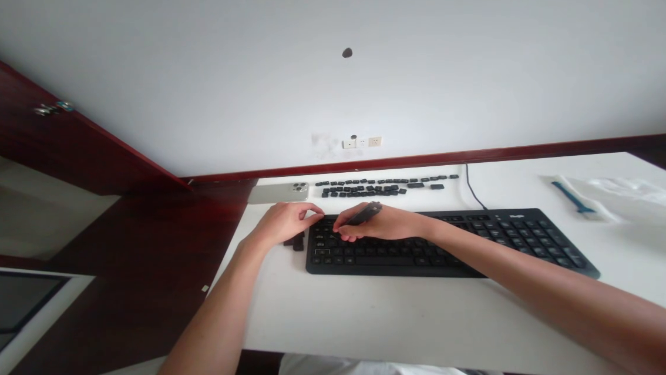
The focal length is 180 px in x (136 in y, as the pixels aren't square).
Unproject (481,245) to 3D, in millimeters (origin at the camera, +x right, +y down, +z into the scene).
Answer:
(175, 90, 224)

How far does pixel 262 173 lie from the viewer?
1.641 meters

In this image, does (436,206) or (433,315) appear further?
(436,206)

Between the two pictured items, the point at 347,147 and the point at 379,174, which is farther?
the point at 347,147

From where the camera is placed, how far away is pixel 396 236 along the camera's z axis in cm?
25.5

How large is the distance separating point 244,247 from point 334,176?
0.307 m

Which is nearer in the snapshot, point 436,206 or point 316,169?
point 436,206

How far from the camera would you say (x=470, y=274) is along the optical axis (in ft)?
0.949

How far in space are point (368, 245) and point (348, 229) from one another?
7.7 centimetres

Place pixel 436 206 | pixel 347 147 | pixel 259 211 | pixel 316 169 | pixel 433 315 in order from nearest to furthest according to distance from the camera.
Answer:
pixel 433 315 < pixel 436 206 < pixel 259 211 < pixel 347 147 < pixel 316 169

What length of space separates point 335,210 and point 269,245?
0.557 feet

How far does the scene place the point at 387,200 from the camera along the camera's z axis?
16.41 inches

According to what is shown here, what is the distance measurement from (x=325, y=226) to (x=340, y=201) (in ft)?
0.298

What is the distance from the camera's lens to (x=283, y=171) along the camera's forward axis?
5.103ft

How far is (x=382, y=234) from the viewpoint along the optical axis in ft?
0.847

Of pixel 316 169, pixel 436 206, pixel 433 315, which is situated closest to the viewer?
pixel 433 315

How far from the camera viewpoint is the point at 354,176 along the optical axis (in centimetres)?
48.6

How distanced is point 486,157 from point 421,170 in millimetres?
1293

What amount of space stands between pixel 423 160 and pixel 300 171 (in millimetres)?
1003

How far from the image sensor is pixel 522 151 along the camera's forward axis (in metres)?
1.283

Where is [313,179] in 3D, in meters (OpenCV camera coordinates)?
(-0.054, -0.030, 0.497)

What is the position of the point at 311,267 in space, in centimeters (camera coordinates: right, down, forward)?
(-3.9, 18.9, 32.0)

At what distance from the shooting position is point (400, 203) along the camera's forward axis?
0.402m
